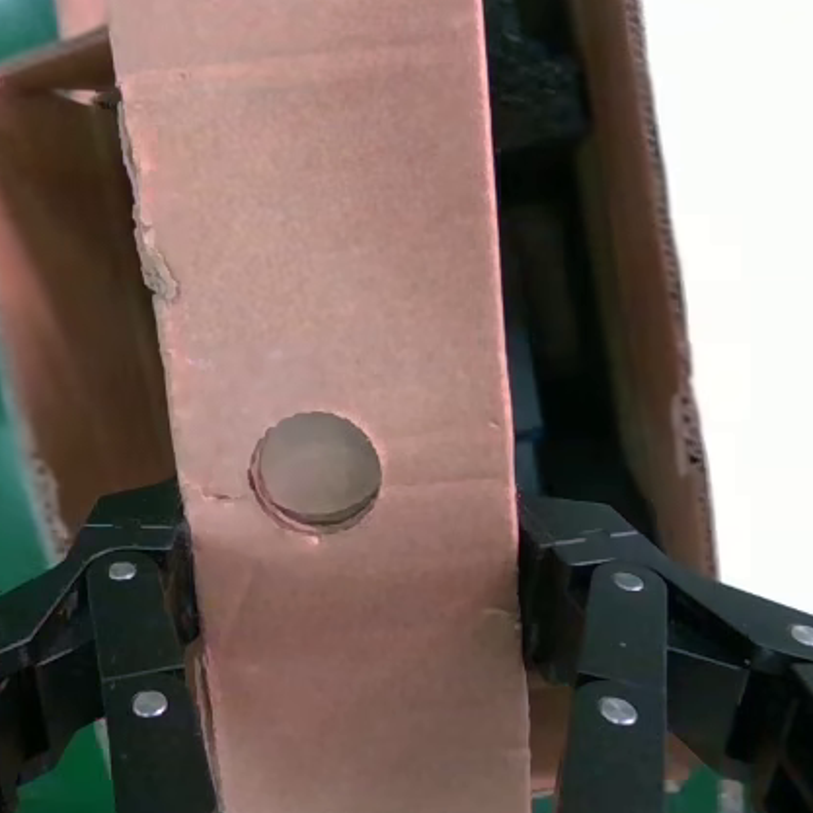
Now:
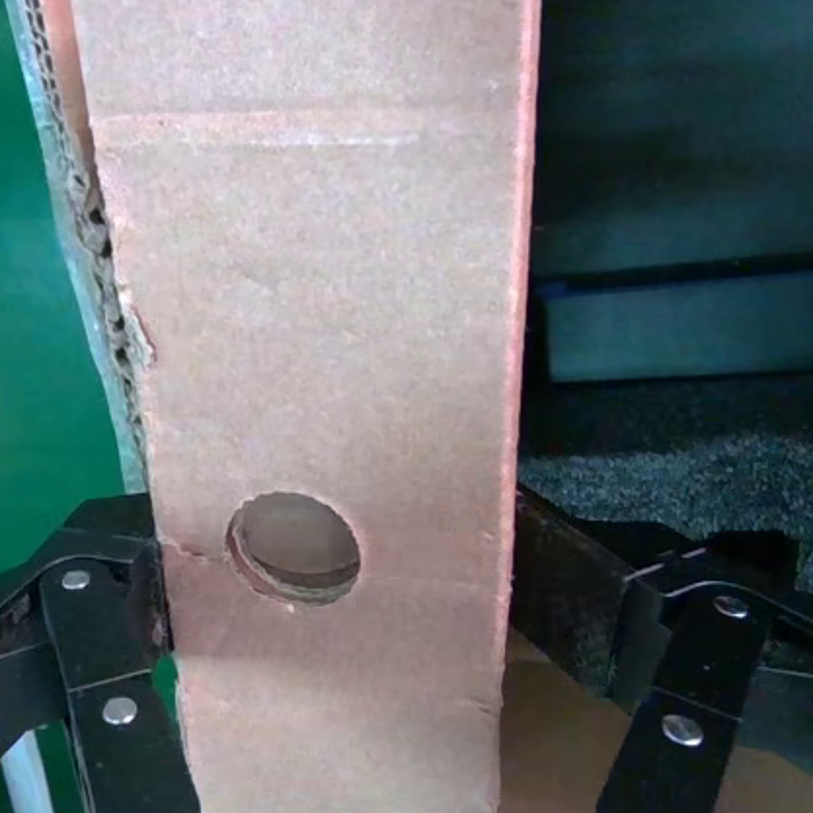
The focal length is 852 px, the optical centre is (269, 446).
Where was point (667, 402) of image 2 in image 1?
hidden
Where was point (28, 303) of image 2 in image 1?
out of view
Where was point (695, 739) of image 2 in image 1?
on the gripper
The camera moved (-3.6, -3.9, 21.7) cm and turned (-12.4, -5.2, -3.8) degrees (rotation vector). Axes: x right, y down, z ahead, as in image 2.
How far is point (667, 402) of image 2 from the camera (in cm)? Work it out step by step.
In image 1: hidden, so can't triangulate
Depth ≈ 33.5 cm
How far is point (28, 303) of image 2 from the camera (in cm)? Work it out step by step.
In image 1: out of view, so can't triangulate
Depth ≈ 127.8 cm
